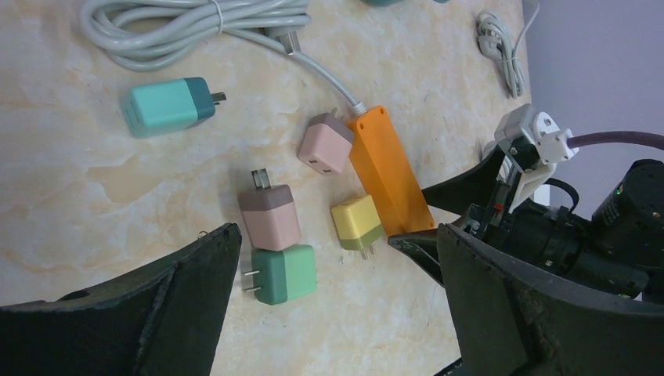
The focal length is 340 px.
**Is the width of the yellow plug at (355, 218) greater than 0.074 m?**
Nope

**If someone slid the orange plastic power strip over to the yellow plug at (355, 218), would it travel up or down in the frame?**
Down

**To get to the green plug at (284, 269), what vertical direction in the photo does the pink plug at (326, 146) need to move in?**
Down

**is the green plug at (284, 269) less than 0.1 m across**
Yep

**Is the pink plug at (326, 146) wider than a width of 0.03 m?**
Yep

